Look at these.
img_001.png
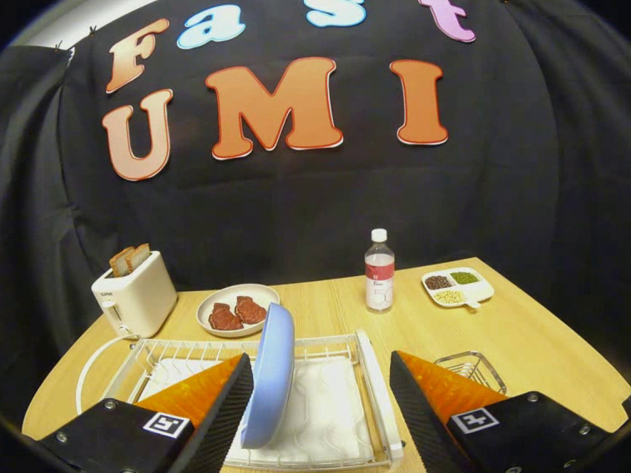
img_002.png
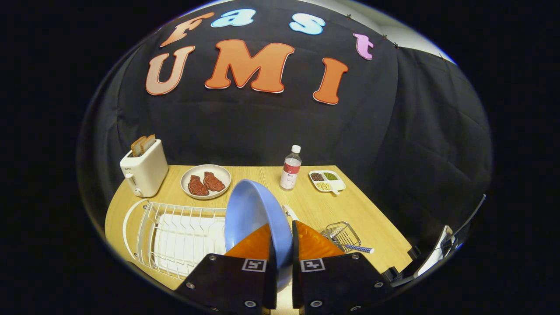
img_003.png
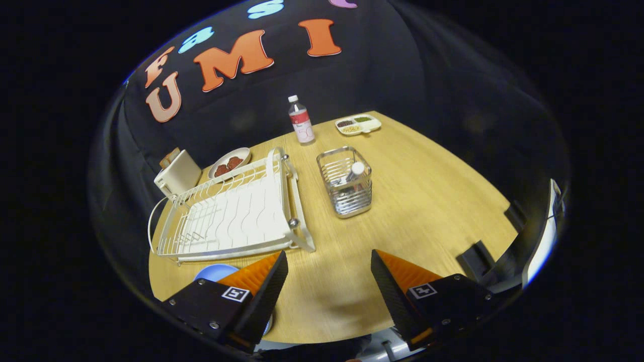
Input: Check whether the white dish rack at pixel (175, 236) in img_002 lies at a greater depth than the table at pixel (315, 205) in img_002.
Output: No.
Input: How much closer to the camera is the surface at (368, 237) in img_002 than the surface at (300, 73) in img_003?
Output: 19.1 centimeters.
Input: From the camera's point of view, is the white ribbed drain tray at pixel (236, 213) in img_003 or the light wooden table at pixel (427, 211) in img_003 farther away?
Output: The white ribbed drain tray.
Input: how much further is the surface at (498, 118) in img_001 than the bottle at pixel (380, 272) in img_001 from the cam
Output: 12.0 centimeters.
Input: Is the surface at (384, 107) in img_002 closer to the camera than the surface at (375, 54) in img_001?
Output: No.
